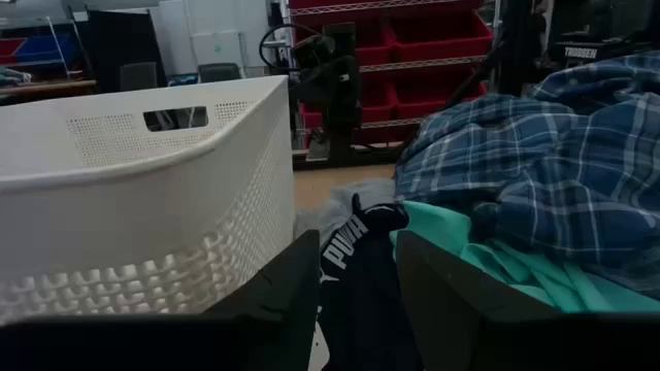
Is pixel column 142, row 304 in excess of 200 mm from the lens?
no
From where the camera stands, is pixel column 382, row 122 or pixel column 223, row 210 closer?
pixel column 223, row 210
Tell me the distance from the camera to pixel column 124, row 246. [mm] Number only.
97
Is pixel column 29, row 110 or is pixel column 392, row 160 the farther one from the camera?
pixel column 392, row 160
what depth is pixel column 134, row 176 at
[mm] Number only.
89
